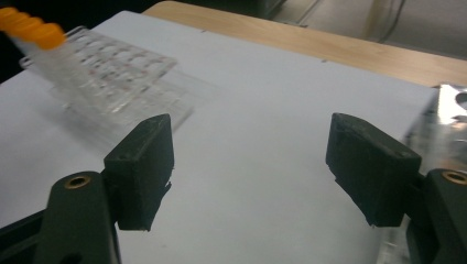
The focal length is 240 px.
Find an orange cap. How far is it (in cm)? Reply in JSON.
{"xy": [47, 36], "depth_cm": 19.5}
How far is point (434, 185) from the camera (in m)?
0.061
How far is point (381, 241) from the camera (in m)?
0.178
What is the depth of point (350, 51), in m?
0.356
